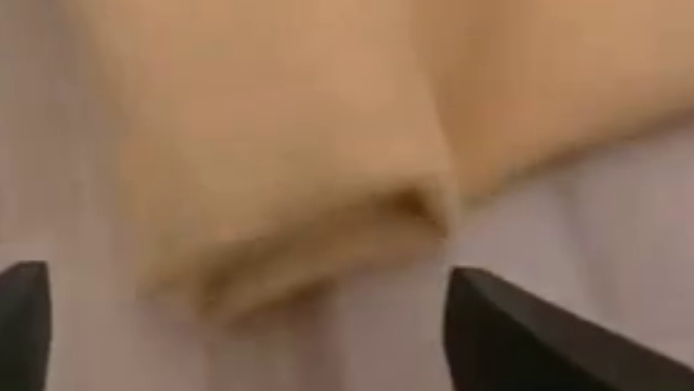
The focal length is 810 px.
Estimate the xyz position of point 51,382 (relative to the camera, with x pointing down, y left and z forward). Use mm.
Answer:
(35, 55, 146)

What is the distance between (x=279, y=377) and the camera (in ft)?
0.475

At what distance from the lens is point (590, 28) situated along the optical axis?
0.504 feet

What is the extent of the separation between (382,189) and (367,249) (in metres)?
0.014

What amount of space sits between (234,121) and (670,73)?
7.5 centimetres

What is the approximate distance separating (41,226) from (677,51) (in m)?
0.120

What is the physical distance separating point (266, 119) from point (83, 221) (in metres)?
0.046

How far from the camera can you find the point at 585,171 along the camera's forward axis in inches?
5.90

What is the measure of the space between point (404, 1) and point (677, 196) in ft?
0.184

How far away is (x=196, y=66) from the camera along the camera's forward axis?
13.6 centimetres

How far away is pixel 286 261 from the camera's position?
14.3 centimetres

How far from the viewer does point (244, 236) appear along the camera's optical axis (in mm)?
132

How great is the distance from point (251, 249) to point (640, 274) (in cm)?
6.3

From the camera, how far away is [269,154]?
0.440 feet

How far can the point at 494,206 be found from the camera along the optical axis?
0.493 feet

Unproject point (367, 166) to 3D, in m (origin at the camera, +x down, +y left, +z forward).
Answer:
(-0.005, -0.002, 0.135)

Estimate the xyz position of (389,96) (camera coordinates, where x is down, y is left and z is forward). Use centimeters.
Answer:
(-1.7, -0.6, 13.9)

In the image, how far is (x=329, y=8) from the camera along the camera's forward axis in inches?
5.54
